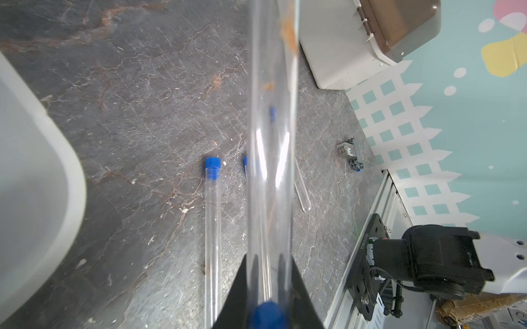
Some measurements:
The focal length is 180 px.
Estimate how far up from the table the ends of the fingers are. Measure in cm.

10.0 cm

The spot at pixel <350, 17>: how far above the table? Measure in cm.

11.3 cm

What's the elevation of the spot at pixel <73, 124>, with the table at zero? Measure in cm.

0.0 cm

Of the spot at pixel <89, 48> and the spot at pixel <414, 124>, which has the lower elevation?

The spot at pixel <89, 48>

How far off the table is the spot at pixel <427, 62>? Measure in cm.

17.6 cm

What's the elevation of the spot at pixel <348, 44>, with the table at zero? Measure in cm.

9.4 cm

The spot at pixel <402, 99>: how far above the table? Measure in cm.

10.5 cm

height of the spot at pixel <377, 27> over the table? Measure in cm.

14.1 cm

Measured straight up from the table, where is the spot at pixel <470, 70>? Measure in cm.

23.2 cm

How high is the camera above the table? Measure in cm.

18.3 cm

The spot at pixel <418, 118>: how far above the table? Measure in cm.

12.0 cm

